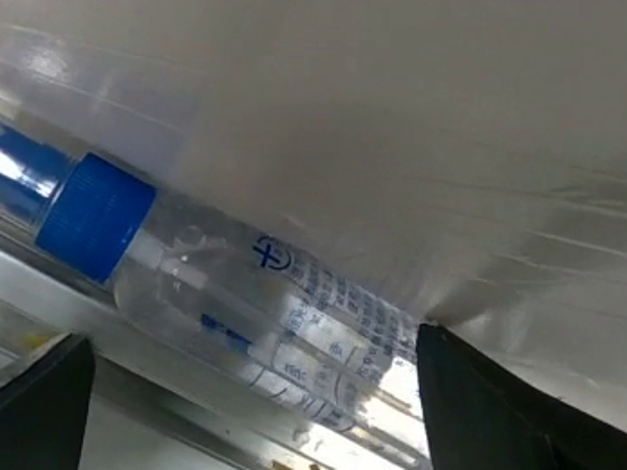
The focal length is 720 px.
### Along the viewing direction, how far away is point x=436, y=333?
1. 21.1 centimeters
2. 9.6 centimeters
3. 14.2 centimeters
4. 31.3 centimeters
3. 14.2 centimeters

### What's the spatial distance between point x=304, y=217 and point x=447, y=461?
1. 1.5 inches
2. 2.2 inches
2. 2.2 inches

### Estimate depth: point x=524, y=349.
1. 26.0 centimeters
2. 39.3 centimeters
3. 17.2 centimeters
3. 17.2 centimeters

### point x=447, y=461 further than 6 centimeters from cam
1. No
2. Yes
2. Yes

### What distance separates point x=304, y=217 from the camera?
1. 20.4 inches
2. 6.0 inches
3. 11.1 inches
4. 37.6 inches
2. 6.0 inches

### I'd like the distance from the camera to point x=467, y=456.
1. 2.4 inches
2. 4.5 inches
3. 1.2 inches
2. 4.5 inches

